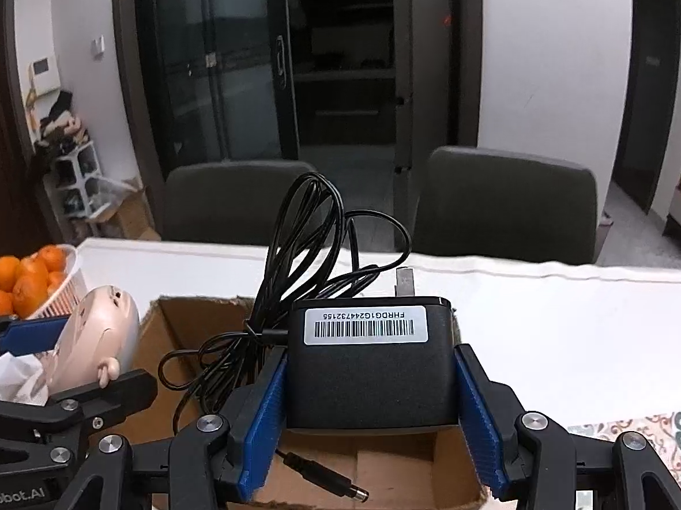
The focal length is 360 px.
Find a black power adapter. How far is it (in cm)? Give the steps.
Location: (369, 366)
Endpoints: (286, 365), (455, 365)
Span in the image = 455 - 286 = 169 px
Real span ~ 5.0 cm
Depth = focal length * real span / span in the image = 360 * 5.0 / 169 = 10.7 cm
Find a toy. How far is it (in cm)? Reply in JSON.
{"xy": [100, 337], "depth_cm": 11.5}
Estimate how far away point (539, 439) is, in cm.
6.6
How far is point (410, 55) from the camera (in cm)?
127.8
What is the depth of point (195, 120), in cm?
142.6
